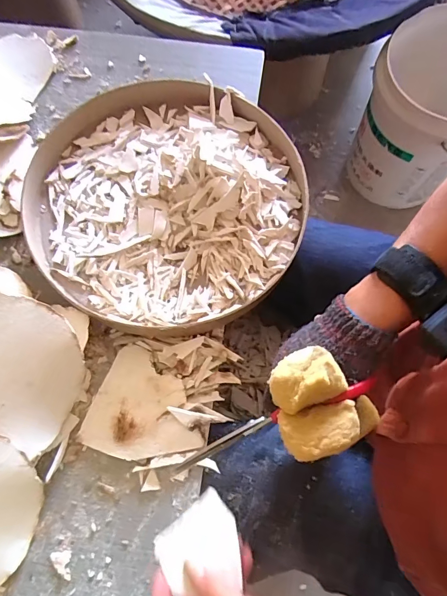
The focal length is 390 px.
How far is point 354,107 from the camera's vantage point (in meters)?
1.076

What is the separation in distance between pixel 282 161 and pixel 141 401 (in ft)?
1.038

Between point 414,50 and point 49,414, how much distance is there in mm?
893

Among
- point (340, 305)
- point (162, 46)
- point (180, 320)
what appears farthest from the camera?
point (162, 46)

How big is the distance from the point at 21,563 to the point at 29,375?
0.178m

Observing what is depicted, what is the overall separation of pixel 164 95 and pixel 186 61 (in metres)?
0.093

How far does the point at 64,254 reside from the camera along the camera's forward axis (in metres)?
0.424

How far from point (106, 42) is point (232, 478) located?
0.583m

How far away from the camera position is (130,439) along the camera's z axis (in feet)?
1.256

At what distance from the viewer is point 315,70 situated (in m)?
0.978

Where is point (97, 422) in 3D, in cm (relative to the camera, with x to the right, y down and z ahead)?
(-12.6, 12.4, 38.8)

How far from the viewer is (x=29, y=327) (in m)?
0.347

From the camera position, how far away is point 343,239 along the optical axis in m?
0.466

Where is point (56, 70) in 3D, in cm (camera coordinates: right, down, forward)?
(-22.5, -30.7, 52.3)

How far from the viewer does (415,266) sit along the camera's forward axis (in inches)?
11.70

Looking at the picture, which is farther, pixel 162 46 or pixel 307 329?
pixel 162 46

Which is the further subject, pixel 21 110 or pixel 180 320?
pixel 21 110

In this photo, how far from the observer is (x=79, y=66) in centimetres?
52.6

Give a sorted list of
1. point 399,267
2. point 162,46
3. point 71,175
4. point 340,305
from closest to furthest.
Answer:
point 399,267, point 340,305, point 71,175, point 162,46

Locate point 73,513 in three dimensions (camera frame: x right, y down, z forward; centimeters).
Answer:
(-14.5, 20.9, 37.6)

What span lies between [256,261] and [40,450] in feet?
0.921

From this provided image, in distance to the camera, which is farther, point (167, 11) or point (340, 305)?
point (167, 11)

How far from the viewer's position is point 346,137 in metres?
1.047
